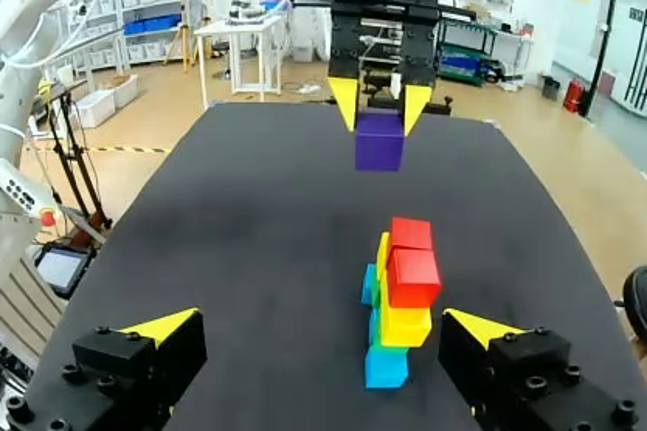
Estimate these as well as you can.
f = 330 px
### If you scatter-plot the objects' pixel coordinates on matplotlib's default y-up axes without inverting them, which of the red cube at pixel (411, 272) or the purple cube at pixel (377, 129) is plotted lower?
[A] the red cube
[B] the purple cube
[B]

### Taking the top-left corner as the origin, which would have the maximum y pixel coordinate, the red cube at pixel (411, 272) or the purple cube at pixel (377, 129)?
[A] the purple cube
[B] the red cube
[B]

